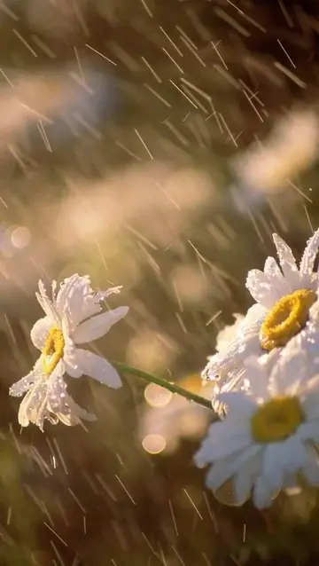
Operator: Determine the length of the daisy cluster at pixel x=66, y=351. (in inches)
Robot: 1.9 inches.
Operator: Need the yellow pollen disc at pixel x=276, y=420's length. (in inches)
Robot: 0.6 inches.
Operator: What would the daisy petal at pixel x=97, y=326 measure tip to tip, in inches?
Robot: 0.8 inches.
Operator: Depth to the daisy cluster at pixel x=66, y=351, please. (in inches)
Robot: 15.1 inches.
